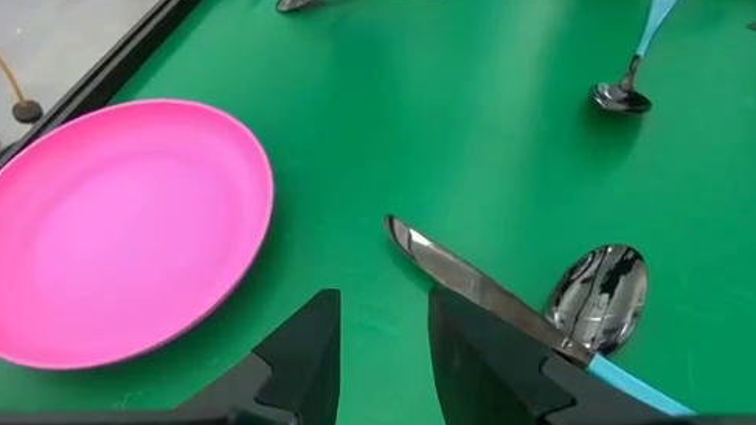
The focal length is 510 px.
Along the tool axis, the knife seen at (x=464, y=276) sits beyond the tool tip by 149 mm.
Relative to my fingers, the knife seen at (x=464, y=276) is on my right.
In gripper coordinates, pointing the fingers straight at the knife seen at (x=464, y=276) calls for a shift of 54 mm right and 62 mm down.
